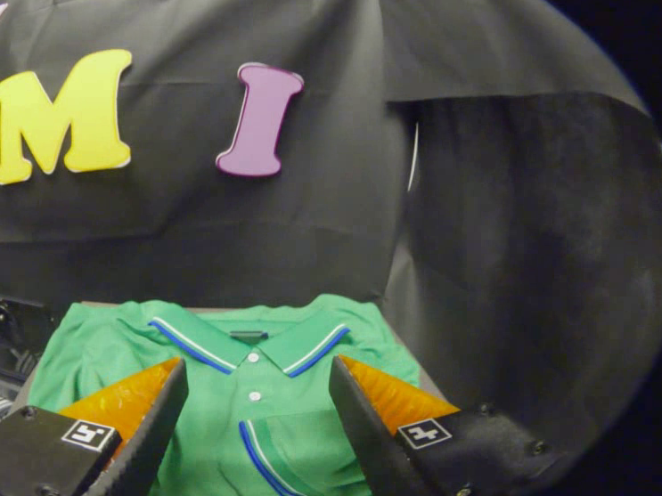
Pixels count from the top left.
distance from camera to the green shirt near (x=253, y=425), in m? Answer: The green shirt near (x=253, y=425) sits about 0.149m away.
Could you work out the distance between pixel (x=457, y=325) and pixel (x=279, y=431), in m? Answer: 0.527m
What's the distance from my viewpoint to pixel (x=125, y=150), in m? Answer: Looks like 0.423m.
